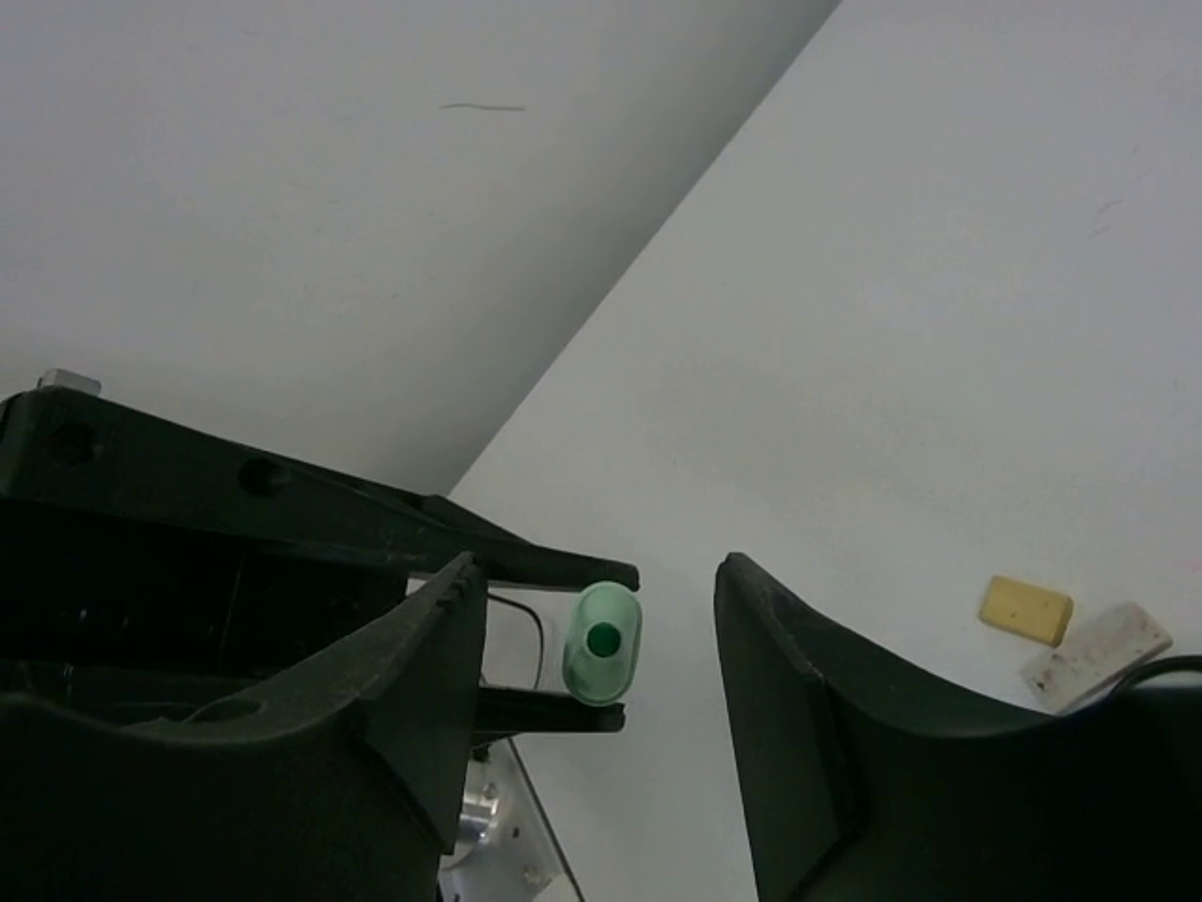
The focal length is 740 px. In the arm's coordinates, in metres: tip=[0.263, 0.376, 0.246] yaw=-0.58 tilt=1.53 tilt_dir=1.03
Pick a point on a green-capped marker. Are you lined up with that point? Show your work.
Green-capped marker: pixel (607, 621)
Going straight down, the gripper lands at: (600, 572)
Gap right in the picture ≈ 0.005 m
Gap up in the picture ≈ -0.013 m
Picture right, in the arm's axes = (cos(yaw), sin(yaw)) = (cos(-0.58), sin(-0.58)) = (0.836, -0.548)
Picture up, in the arm's axes = (-sin(yaw), cos(yaw)) = (0.548, 0.836)
Move = gap right · picture right + gap up · picture up = 0.005 · (0.836, -0.548) + (-0.013) · (0.548, 0.836) = (-0.003, -0.014) m
Target = tip + move = (0.263, 0.376) + (-0.003, -0.014) = (0.260, 0.362) m
Length of the move = √((-0.003)² + (-0.014)²) = 0.014 m
Lined up (within 0.02 m)? 0.014 < 0.02, so yes
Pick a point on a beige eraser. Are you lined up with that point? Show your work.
Beige eraser: pixel (1033, 611)
Going straight down, the gripper lands at: (600, 572)
Gap right in the picture ≈ 0.040 m
Gap up in the picture ≈ 0.070 m (measured in the arm's xy plane; from this camera angle, the point appears below the landing spot)
Picture right, in the arm's axes = (cos(yaw), sin(yaw)) = (cos(-0.58), sin(-0.58)) = (0.836, -0.548)
Picture up, in the arm's axes = (-sin(yaw), cos(yaw)) = (0.548, 0.836)
Move = gap right · picture right + gap up · picture up = 0.040 · (0.836, -0.548) + 0.070 · (0.548, 0.836) = (0.072, 0.037) m
Target = tip + move = (0.263, 0.376) + (0.072, 0.037) = (0.335, 0.413) m
Length of the move = √(0.072² + 0.037²) = 0.081 m
Lined up (within 0.02 m)? 0.081 ≥ 0.02, so no
